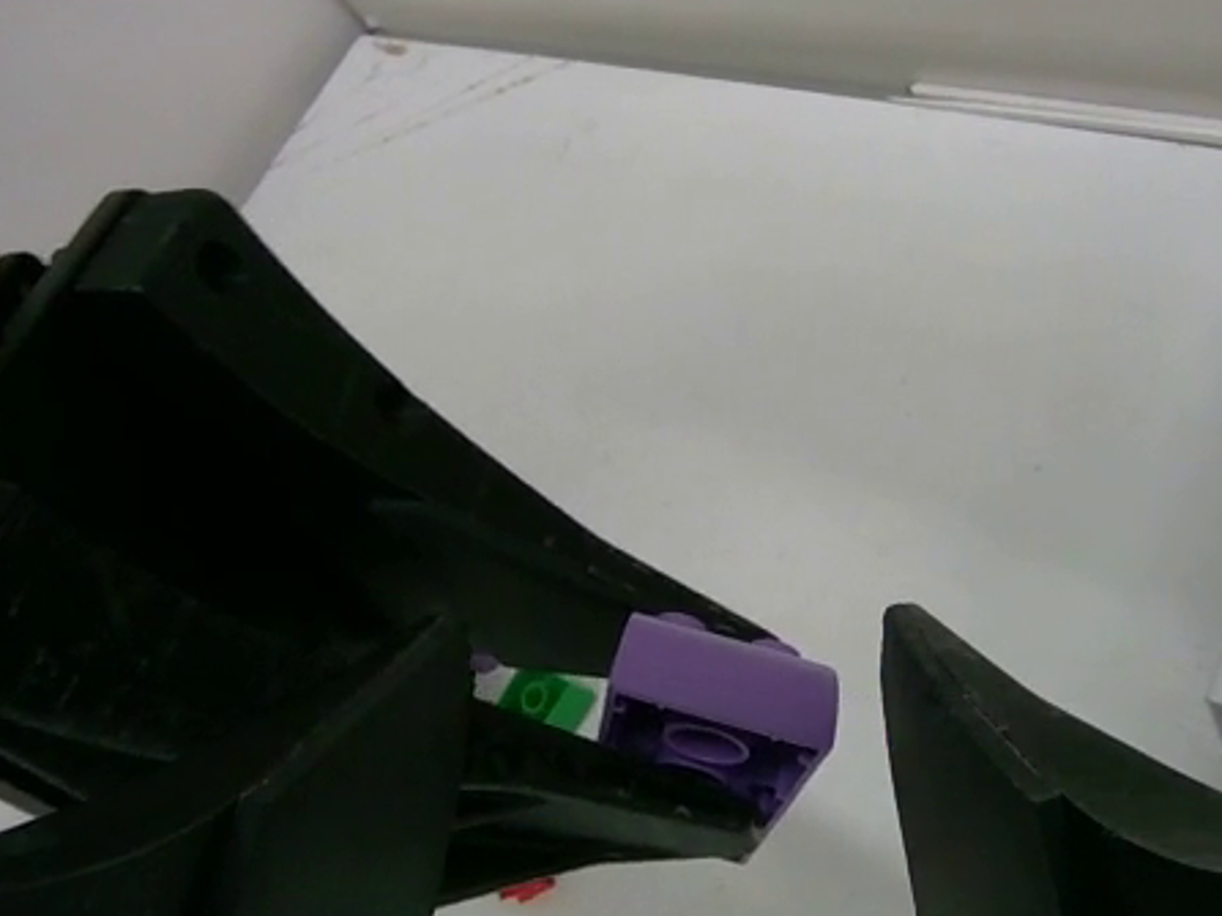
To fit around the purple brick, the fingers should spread 31 millimetres.
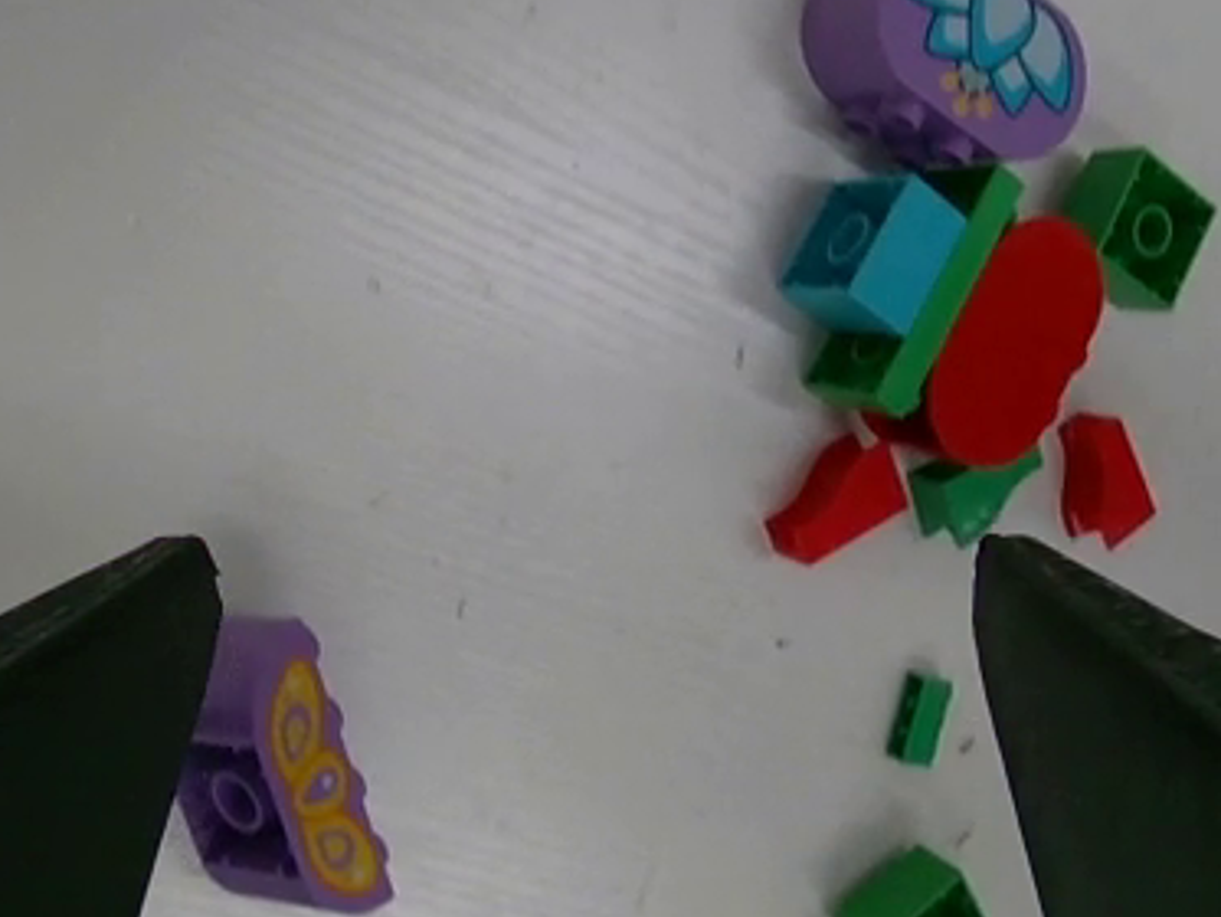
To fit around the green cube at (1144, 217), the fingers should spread 37 millimetres.
